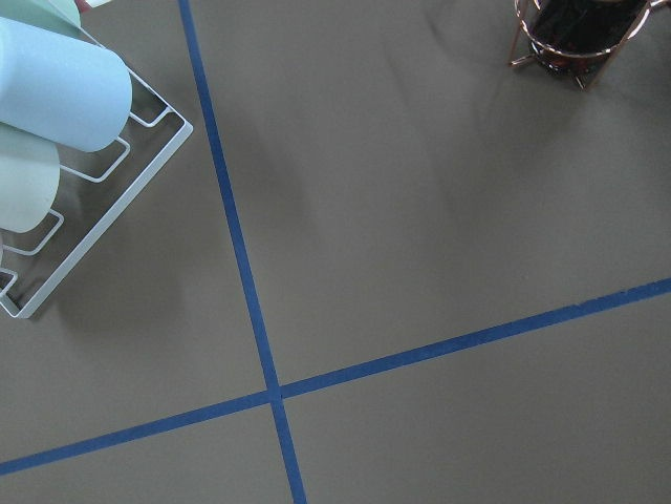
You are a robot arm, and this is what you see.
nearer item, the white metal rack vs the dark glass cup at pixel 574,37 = dark glass cup
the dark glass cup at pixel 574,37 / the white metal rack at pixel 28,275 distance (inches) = 19
